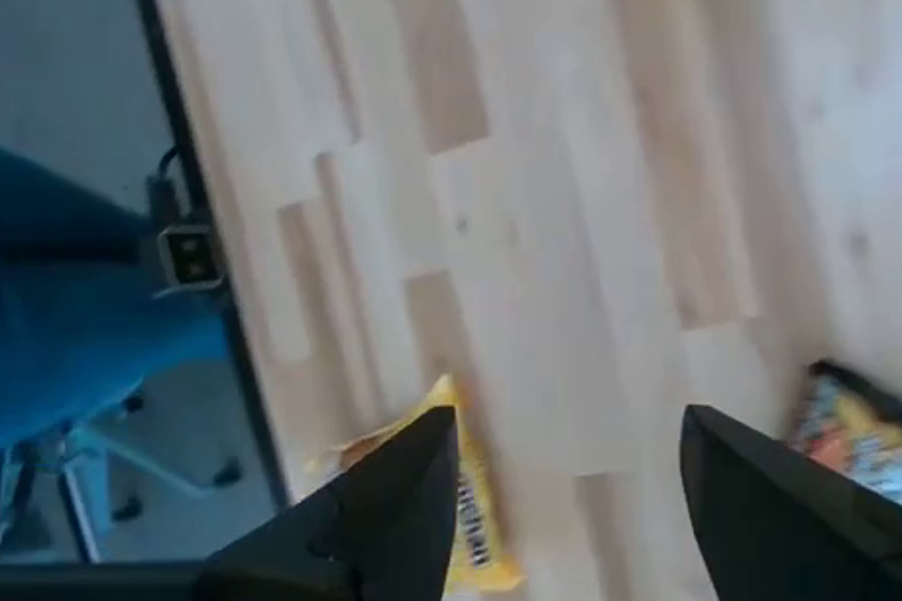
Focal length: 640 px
To reach the yellow packet @ [486, 570] starting at the Fire Noodle packet @ [861, 433], which would be the wrong way to move in the image, right or left?
A) right B) left

A

To keep a tool well away from the Fire Noodle packet @ [861, 433], on which side of the yellow packet @ [486, 570] should it wait, right or left in the image?
A) left B) right

A

